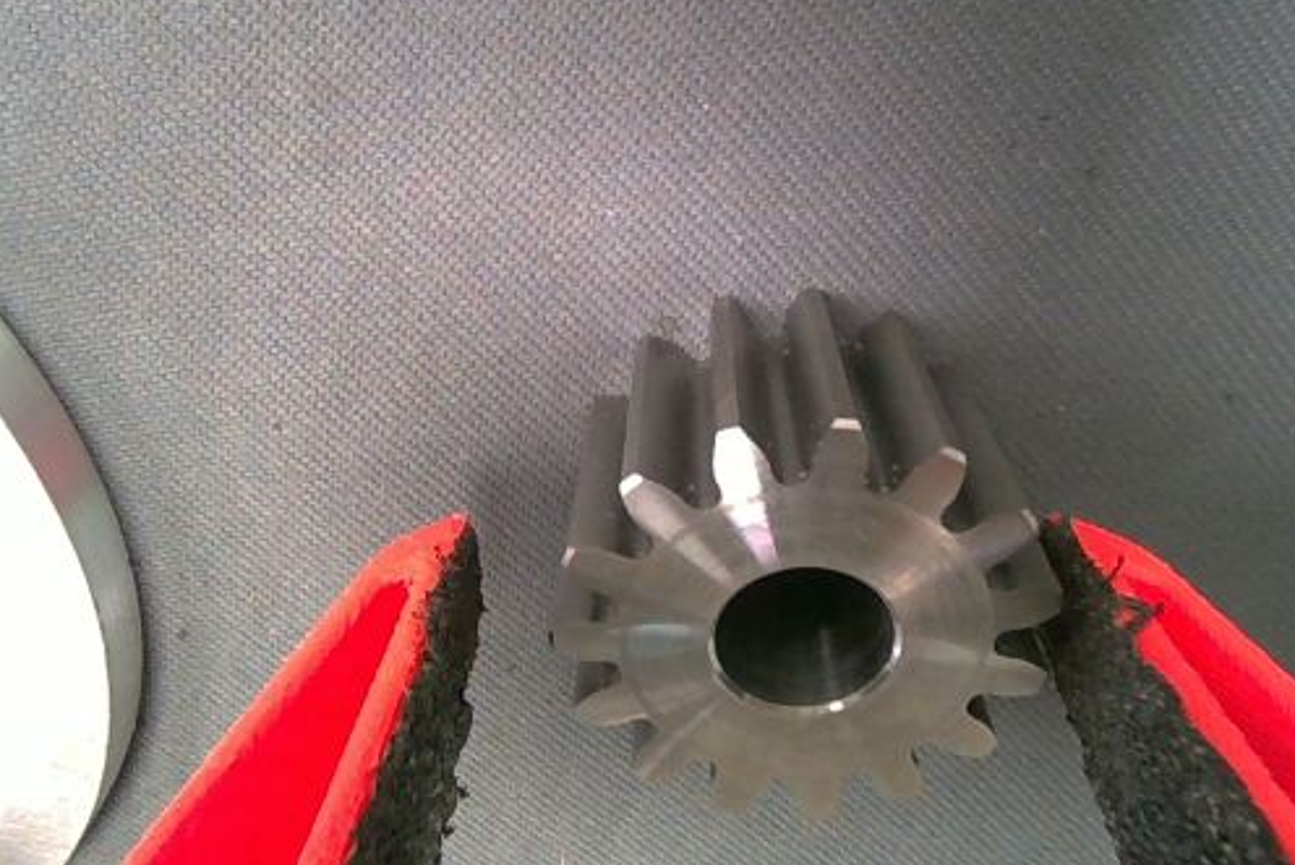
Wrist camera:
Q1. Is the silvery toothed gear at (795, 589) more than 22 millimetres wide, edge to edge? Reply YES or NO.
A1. YES

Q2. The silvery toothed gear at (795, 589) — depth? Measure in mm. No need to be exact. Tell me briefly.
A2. The depth is 89 millimetres.

